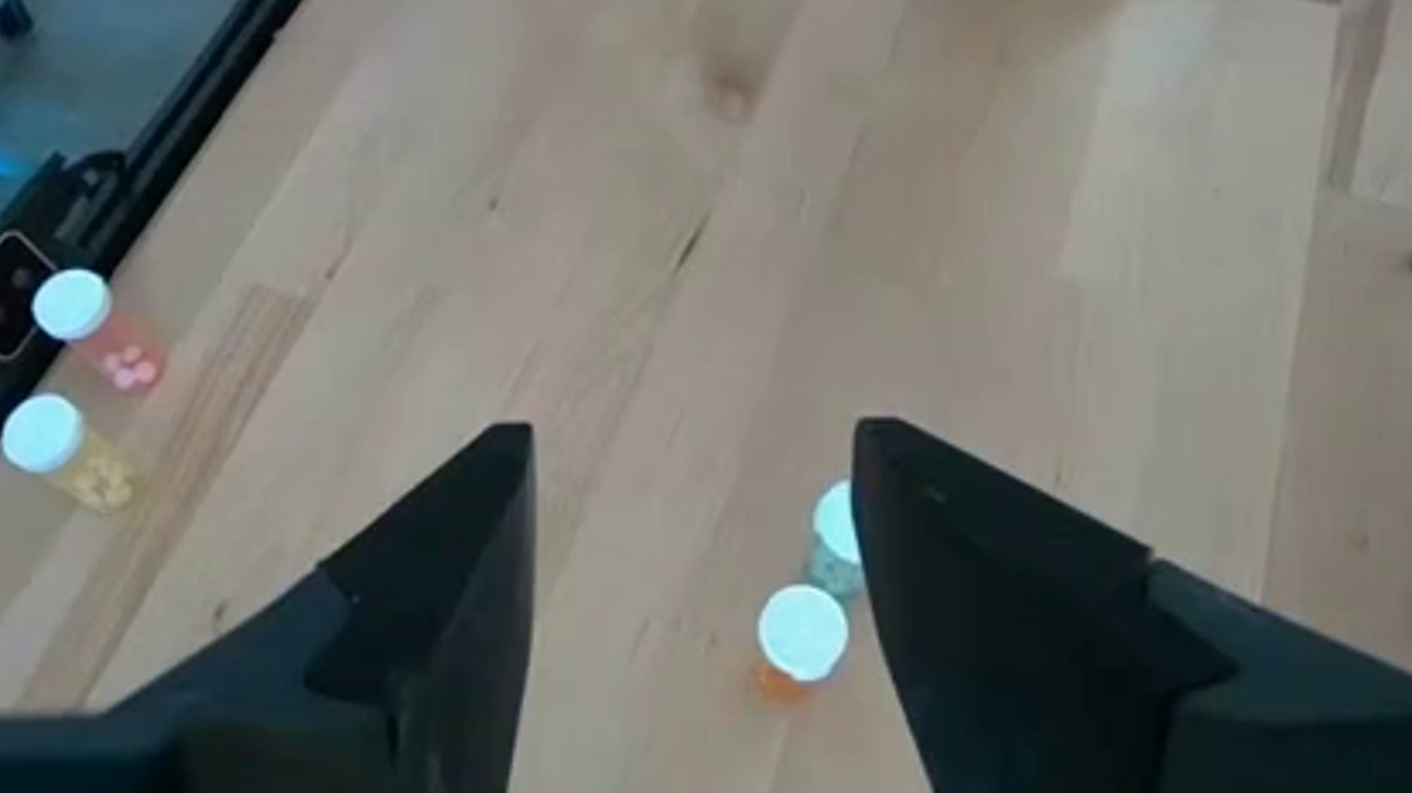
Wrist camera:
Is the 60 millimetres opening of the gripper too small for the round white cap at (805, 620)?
no
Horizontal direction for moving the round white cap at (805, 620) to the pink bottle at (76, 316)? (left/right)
left
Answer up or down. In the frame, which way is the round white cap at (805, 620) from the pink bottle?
down
